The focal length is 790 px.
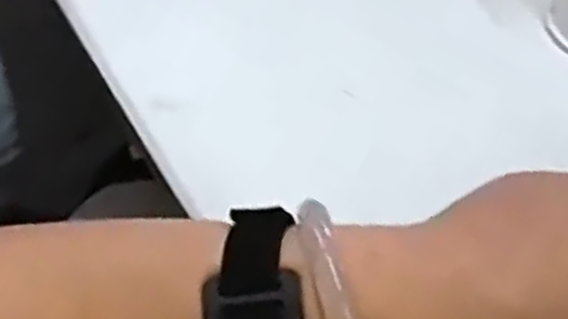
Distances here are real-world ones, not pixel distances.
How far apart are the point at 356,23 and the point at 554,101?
0.382 ft

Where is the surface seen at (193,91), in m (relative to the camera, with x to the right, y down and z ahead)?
(-0.052, -0.039, 0.442)

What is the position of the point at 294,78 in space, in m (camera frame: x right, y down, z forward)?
(0.006, -0.047, 0.452)

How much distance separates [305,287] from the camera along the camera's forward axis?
0.928ft

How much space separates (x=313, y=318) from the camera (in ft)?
0.924

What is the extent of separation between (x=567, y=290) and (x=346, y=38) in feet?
0.735

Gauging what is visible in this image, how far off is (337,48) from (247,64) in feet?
0.174

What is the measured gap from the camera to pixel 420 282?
285 mm

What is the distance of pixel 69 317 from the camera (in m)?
0.288

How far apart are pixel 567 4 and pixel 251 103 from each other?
0.178 meters

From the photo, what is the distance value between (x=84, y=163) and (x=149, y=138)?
32.5 cm

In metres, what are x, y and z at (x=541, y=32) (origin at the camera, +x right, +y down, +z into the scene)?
(0.144, -0.072, 0.452)

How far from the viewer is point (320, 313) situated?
28.2cm

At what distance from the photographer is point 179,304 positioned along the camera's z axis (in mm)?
294

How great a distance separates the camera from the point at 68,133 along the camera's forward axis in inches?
28.28

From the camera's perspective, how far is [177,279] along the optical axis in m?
0.296

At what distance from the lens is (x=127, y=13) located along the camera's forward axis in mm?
445
